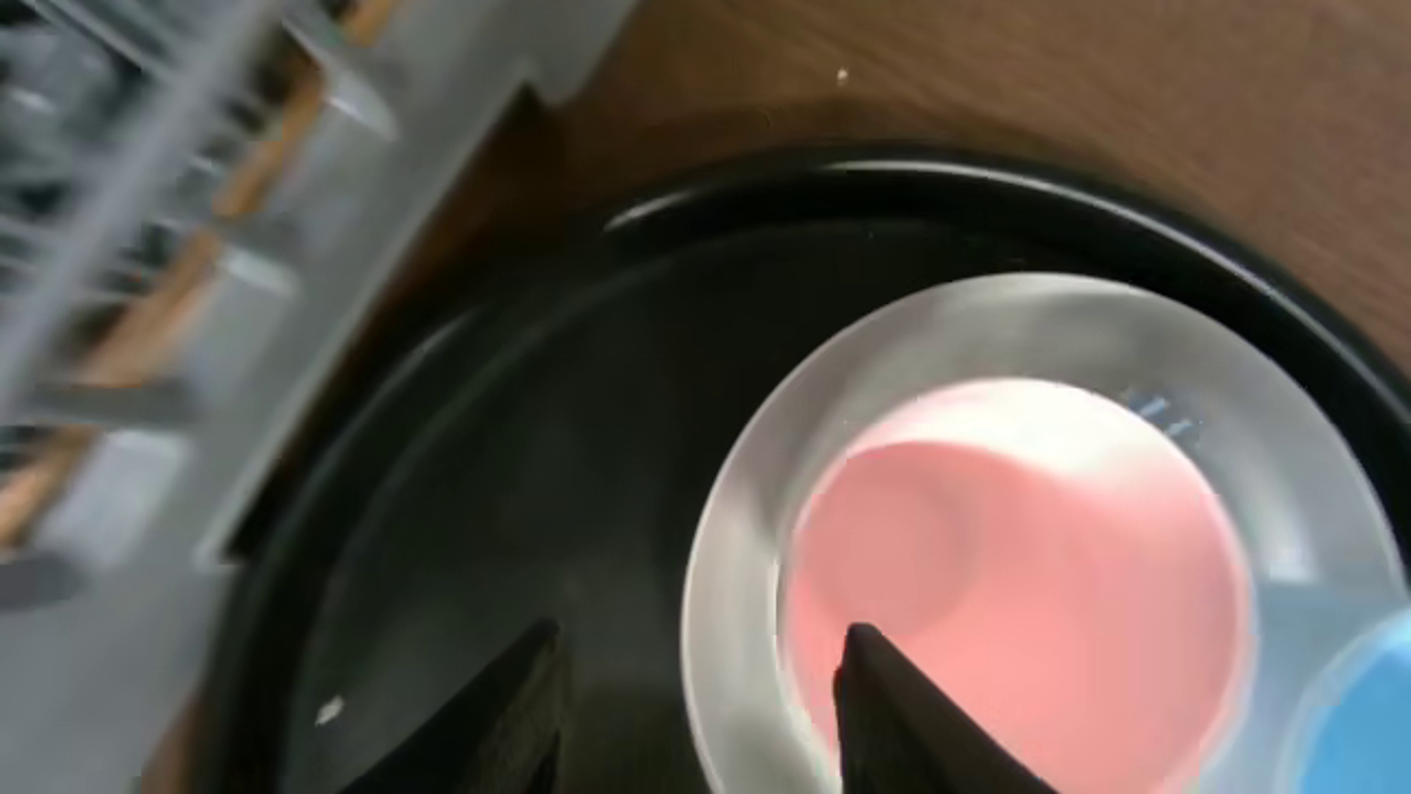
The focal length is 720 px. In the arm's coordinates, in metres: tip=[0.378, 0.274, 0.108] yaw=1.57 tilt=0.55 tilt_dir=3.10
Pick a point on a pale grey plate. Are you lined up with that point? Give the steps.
Pale grey plate: pixel (750, 530)
Where the gripper would land: (690, 572)
Offset right in the picture ≈ 0.016 m
Offset up in the picture ≈ 0.010 m
Picture right, in the arm's axes = (cos(yaw), sin(yaw)) = (cos(1.57), sin(1.57)) = (0.001, 1.000)
Picture up, in the arm's axes = (-sin(yaw), cos(yaw)) = (-1.000, 0.001)
Move = offset right * picture right + offset up * picture up = 0.016 * (0.001, 1.000) + 0.010 * (-1.000, 0.001) = (-0.010, 0.016) m
Target = tip + move = (0.378, 0.274) + (-0.010, 0.016) = (0.368, 0.290) m
Length of the move = sqrt((-0.010)^2 + 0.016^2) = 0.019 m
Lined up (within 0.02 m)? 0.019 < 0.02, so yes
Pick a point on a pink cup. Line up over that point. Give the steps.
Pink cup: pixel (1037, 576)
Where the gripper would land: (690, 572)
Offset right in the picture ≈ 0.100 m
Offset up in the picture ≈ -0.004 m
Picture right, in the arm's axes = (cos(yaw), sin(yaw)) = (cos(1.57), sin(1.57)) = (0.001, 1.000)
Picture up, in the arm's axes = (-sin(yaw), cos(yaw)) = (-1.000, 0.001)
Move = offset right * picture right + offset up * picture up = 0.100 * (0.001, 1.000) + (-0.004) * (-1.000, 0.001) = (0.004, 0.100) m
Target = tip + move = (0.378, 0.274) + (0.004, 0.100) = (0.382, 0.374) m
Length of the move = sqrt(0.004^2 + 0.100^2) = 0.100 m
Lined up before moving (within 0.02 m)? 0.100 >= 0.02, so no
